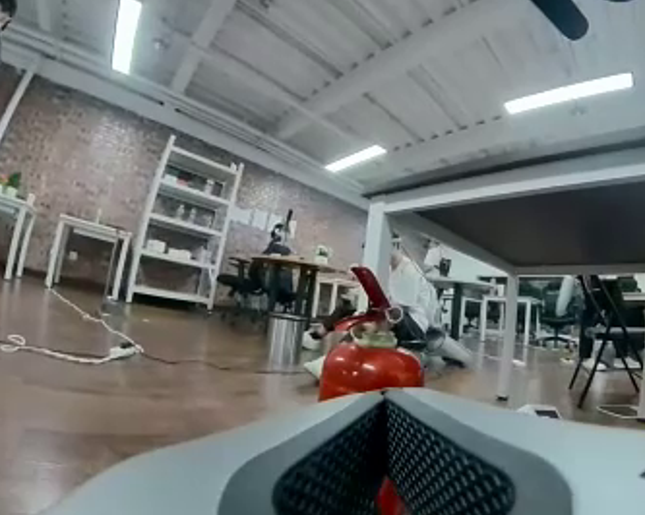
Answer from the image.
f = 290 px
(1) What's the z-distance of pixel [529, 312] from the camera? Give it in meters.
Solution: It's about 3.860 meters away.
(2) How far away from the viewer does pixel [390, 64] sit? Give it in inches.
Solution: That's 95.7 inches.
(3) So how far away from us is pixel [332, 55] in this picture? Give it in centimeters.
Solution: Pixel [332, 55] sits about 278.0 centimeters away.
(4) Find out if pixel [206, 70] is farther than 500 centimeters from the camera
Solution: no
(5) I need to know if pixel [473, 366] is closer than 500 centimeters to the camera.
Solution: yes
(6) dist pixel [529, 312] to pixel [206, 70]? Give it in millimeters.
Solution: About 5845 millimeters, straight-line.
